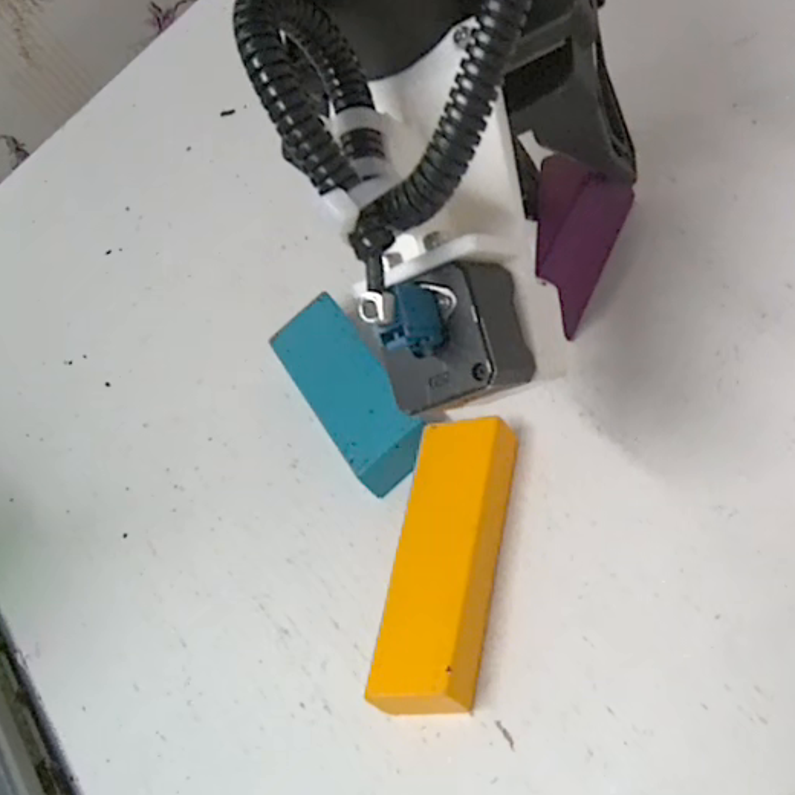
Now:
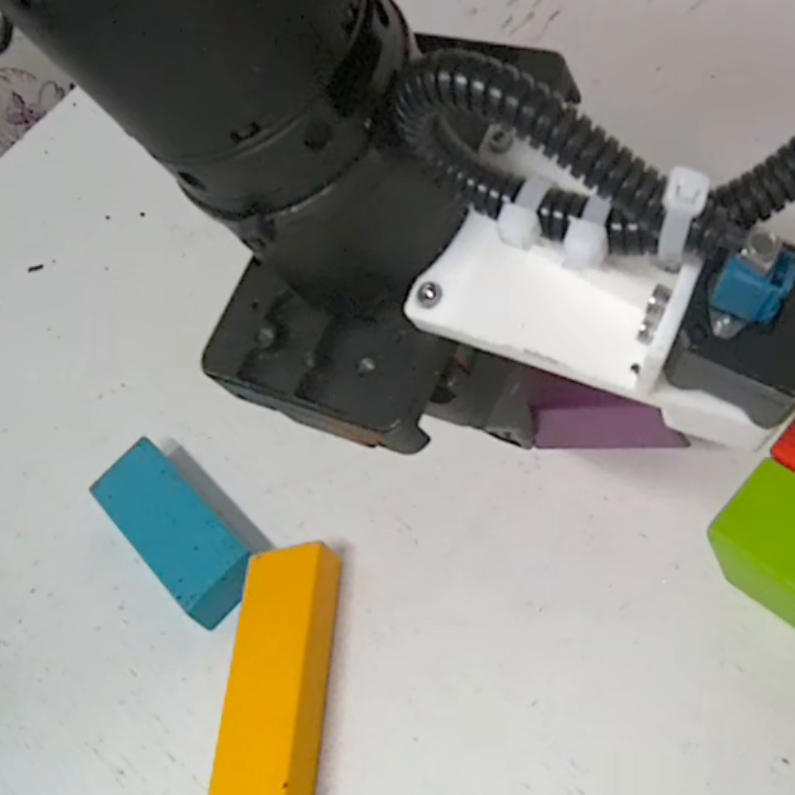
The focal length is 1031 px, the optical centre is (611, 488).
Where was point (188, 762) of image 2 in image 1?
[351, 630]
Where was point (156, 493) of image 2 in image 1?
[334, 351]
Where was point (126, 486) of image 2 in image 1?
[304, 342]
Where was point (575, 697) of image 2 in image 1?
[765, 616]
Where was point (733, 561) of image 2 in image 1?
out of view
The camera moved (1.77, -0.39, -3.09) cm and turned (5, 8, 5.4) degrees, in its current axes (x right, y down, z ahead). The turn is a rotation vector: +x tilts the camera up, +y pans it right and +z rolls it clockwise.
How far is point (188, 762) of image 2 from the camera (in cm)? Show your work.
Same point in image 1: (351, 630)
Lens distortion: small, but non-square pixels can throw off triangulation
Estimated depth ≈ 34.8 cm
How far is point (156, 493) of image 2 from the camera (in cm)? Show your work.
Same point in image 1: (334, 351)
Lens distortion: small, but non-square pixels can throw off triangulation
Estimated depth ≈ 39.9 cm
